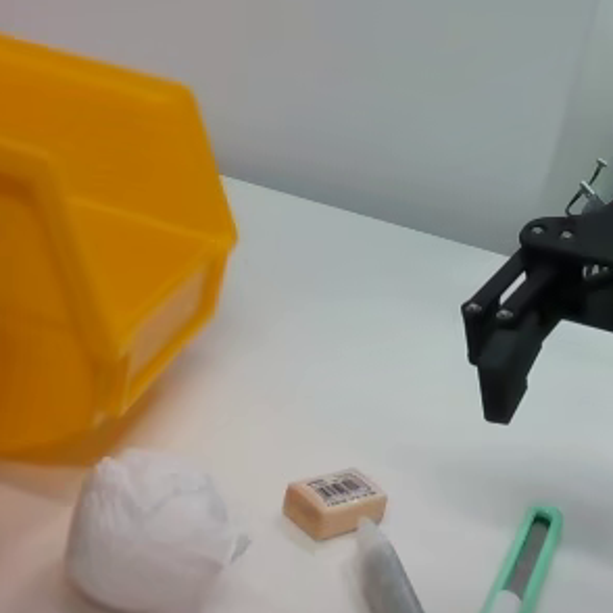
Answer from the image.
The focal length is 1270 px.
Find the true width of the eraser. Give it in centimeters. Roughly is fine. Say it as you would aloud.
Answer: Two centimetres
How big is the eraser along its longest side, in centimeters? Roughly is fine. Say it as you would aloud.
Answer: Four centimetres
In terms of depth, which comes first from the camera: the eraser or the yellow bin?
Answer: The eraser
